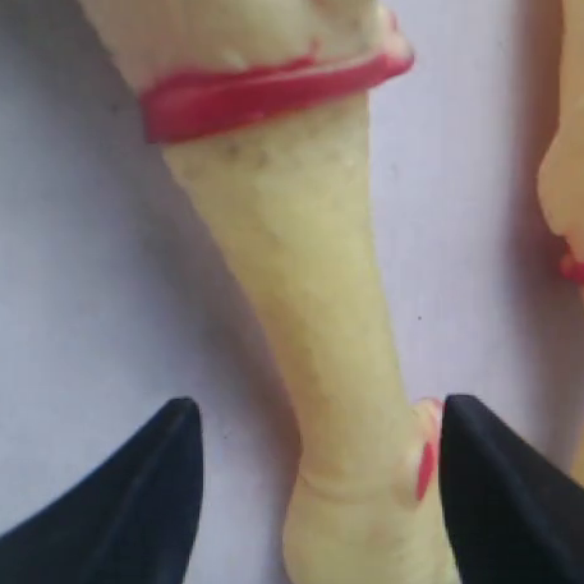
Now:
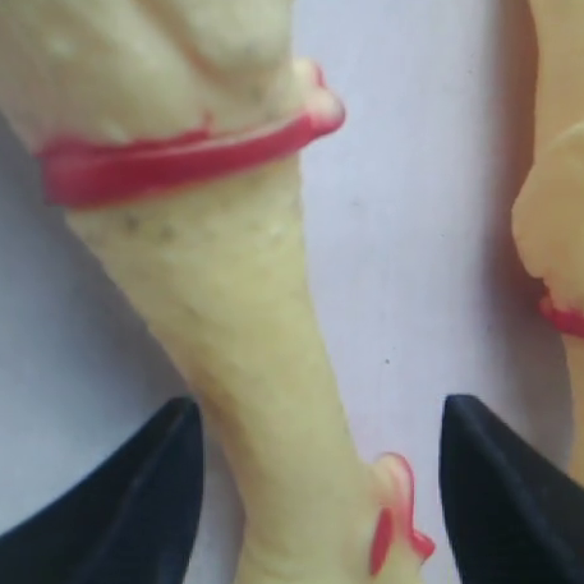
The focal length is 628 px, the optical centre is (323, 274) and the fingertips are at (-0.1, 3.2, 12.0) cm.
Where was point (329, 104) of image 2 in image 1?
[401, 45]
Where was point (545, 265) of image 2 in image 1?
[568, 221]
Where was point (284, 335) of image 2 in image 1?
[350, 264]
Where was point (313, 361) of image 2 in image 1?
[372, 292]
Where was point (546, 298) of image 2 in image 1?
[567, 255]
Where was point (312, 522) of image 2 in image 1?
[366, 446]
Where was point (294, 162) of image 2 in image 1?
[366, 103]
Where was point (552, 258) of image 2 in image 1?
[576, 213]
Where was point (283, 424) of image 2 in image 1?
[345, 349]
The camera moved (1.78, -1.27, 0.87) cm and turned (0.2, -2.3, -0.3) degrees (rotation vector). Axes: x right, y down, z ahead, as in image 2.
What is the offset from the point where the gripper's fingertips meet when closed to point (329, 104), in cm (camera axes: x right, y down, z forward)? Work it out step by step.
In image 1: (401, 45)
Lens distortion: small
Corrected for the turn = (401, 45) rotated by (-0.2, 2.3, 0.3) degrees = (428, 47)
Parallax in x = 428 − 329 = 99 px
Pixels from centre = 428 − 323 = 105 px
Depth = (focal length × move right − pixels from centre × move ahead) ÷ parallax = (628 × 1.78 − 105 × 0.87) ÷ 99 = (1117.84 − 91.35) ÷ 99 = 1026.49 ÷ 99 = 10.4 cm
Right of the camera = (x − centre x) × depth ÷ focal length = (329 − 323) × 10.4 ÷ 628 = 0.1 cm
Down from the camera = (y − centre y) × depth ÷ focal length = (104 − 274) × 10.4 ÷ 628 = -2.8 cm
From the fingertips = (right, down, depth) − fingertips = (0.1, -2.8, 10.4) − (-0.1, 3.2, 12.0) = (0.2, -6.0, -1.6) cm
Would the fingertips close on that exact spot? no
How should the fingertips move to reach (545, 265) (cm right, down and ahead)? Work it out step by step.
In image 1: (568, 221)
Lens distortion: small
Corrected for the turn = (568, 221) rotated by (-0.2, 2.3, 0.3) degrees = (598, 224)
Parallax in x = 598 − 545 = 53 px
Pixels from centre = 598 − 323 = 275 px
Depth = (focal length × move right − pixels from centre × move ahead) ÷ parallax = (628 × 1.78 − 275 × 0.87) ÷ 53 = (1117.84 − 239.25) ÷ 53 = 878.59 ÷ 53 = 16.6 cm
Right of the camera = (x − centre x) × depth ÷ focal length = (545 − 323) × 16.6 ÷ 628 = 5.9 cm
Down from the camera = (y − centre y) × depth ÷ focal length = (265 − 274) × 16.6 ÷ 628 = -0.2 cm
From the fingertips = (right, down, depth) − fingertips = (5.9, -0.2, 16.6) − (-0.1, 3.2, 12.0) = (6.0, -3.4, 4.6) cm
Would the fingertips close on that exact spot? no
